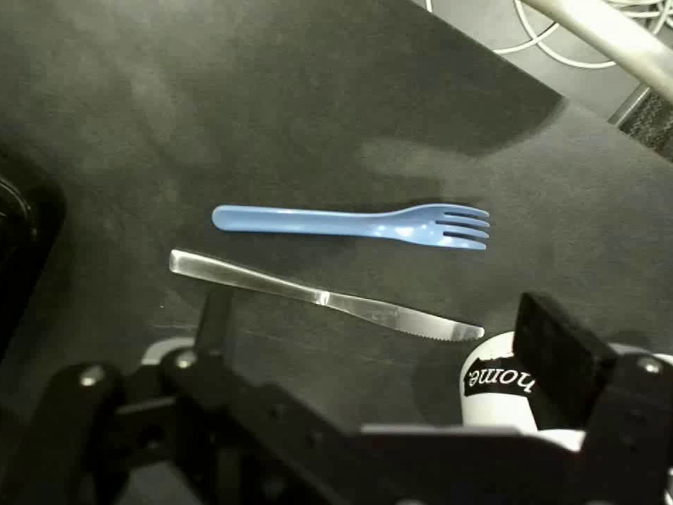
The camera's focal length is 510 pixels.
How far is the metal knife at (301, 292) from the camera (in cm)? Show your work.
Physical span ≈ 21.7 cm
Edge pixels: (169, 259), (478, 338)
Apparent span = √((478 - 169)² + (338 - 259)²) = 319 px
Depth = focal length × physical span / apparent span = 510 × 21.7 / 319 = 34.7 cm
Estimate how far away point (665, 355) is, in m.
0.309
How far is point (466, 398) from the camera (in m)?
0.315
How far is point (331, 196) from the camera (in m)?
0.324
